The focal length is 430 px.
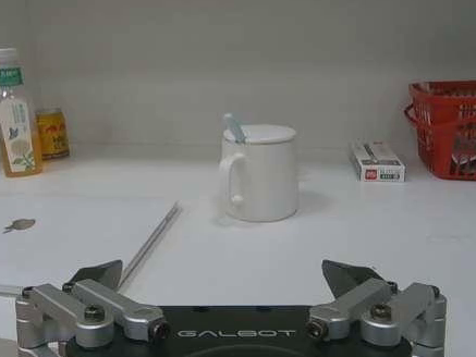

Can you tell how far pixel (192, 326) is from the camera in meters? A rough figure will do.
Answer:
0.13
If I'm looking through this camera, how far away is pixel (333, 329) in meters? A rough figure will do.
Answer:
0.13
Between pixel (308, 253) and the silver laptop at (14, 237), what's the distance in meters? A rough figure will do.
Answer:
0.30
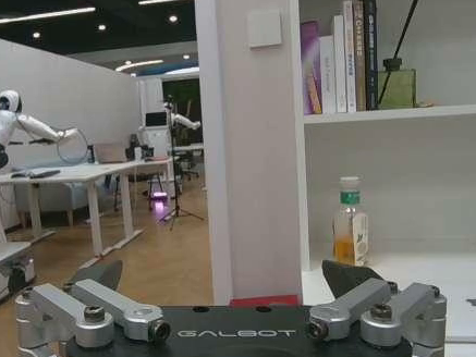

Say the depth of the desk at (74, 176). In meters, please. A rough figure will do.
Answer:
3.37
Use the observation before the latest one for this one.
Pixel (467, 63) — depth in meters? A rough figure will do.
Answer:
0.71
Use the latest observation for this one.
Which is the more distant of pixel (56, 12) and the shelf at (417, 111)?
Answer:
pixel (56, 12)
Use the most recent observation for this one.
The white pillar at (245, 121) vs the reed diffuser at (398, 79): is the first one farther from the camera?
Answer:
Yes
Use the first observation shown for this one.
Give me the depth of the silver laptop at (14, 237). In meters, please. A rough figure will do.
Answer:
0.43
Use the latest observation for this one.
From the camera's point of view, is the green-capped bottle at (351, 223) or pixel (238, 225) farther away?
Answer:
pixel (238, 225)
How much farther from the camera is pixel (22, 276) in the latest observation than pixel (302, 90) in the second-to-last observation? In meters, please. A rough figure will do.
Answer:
2.06
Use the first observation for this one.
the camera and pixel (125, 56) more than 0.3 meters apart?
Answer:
Yes
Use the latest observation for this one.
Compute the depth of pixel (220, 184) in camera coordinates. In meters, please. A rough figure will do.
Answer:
1.20
